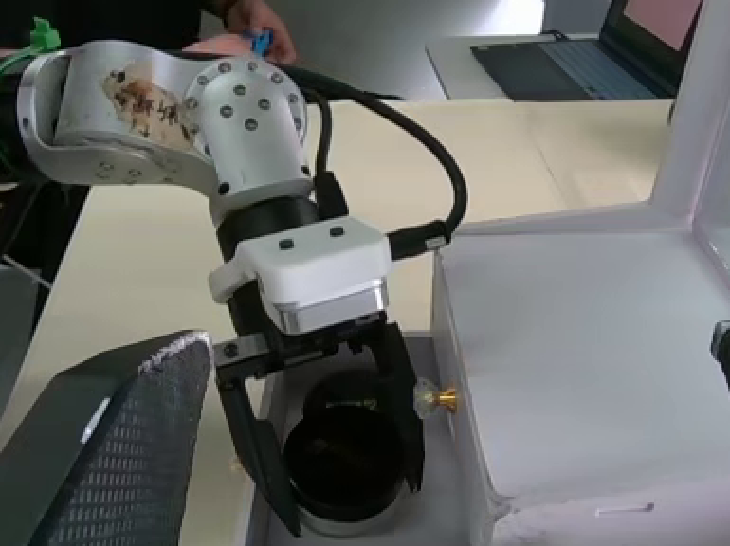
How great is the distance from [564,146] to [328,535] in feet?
1.559

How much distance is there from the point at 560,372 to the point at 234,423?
13.6cm

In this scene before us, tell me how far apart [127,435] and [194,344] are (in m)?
0.020

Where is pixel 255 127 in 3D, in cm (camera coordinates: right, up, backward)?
(-4.6, 6.1, -31.6)

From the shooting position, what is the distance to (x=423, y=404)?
1.056ft

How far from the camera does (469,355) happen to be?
0.307 metres

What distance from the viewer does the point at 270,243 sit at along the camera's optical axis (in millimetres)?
272

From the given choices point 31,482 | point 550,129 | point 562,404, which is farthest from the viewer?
point 550,129

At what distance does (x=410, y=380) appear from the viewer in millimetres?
327

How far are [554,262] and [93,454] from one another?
1.020 feet

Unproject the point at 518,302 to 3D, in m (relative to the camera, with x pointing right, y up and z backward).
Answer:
(0.069, -0.013, -0.333)

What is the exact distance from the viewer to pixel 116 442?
72mm

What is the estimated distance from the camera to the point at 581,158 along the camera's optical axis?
68.3 centimetres

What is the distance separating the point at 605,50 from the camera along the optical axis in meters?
1.250

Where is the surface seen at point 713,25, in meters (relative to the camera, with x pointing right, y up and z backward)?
(0.149, 0.106, -0.314)

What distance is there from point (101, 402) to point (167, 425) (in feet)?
0.053

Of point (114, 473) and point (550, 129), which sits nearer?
point (114, 473)

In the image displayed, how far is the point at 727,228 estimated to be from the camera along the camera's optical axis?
0.371m

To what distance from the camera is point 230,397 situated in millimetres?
309

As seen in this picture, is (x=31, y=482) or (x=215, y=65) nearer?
(x=31, y=482)

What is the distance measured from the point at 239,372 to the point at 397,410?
7.2cm

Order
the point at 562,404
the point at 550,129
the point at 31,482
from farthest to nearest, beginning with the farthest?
the point at 550,129
the point at 562,404
the point at 31,482
